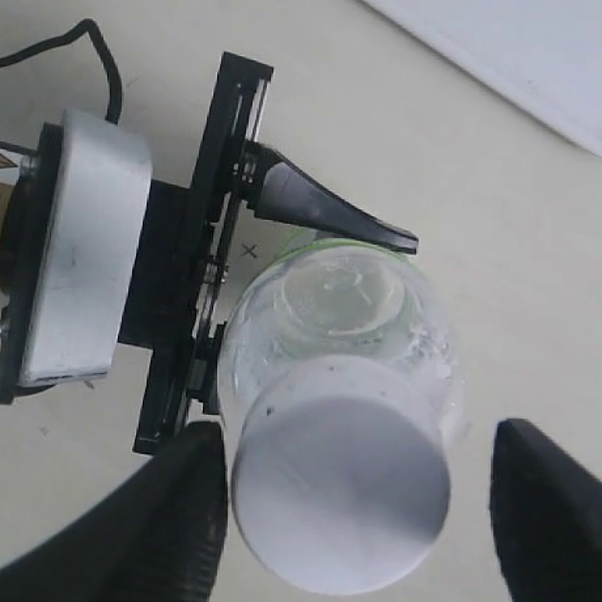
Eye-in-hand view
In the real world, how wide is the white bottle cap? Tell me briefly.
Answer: Just about 3.4 centimeters.
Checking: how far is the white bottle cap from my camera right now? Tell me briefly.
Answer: About 10.2 centimeters from the camera.
